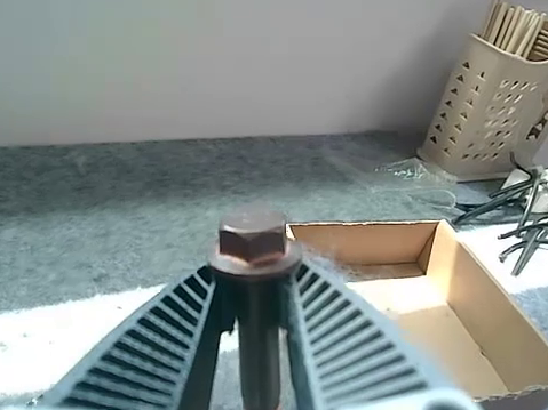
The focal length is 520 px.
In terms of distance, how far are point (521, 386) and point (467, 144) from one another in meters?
0.300

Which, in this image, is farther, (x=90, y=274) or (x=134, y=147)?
(x=134, y=147)

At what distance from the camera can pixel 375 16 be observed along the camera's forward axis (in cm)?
55.1

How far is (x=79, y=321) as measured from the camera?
33.0 cm

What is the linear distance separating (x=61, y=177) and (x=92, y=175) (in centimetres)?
2.5

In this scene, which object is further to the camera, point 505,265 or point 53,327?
point 505,265

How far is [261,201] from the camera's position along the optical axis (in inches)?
18.97

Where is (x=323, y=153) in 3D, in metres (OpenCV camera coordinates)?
(0.056, -0.059, 0.587)

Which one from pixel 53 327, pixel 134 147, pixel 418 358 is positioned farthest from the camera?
pixel 134 147

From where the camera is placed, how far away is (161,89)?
1.614ft

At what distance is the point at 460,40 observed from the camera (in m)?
0.631

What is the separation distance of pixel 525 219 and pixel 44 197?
474mm

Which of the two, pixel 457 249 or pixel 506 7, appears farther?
pixel 506 7

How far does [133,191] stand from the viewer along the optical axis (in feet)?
1.472

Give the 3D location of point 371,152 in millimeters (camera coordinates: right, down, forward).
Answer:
(117, -63, 618)

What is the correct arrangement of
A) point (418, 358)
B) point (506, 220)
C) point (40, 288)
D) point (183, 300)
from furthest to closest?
point (506, 220)
point (40, 288)
point (183, 300)
point (418, 358)

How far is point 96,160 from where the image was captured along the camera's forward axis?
473mm

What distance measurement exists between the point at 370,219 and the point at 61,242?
277 mm

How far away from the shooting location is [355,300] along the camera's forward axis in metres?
0.096

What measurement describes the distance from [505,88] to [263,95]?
0.839ft

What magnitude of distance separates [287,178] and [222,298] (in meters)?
0.412

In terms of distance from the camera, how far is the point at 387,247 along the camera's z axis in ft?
1.423

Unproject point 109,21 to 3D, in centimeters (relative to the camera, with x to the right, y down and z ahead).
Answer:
(-13.9, -15.6, 43.0)
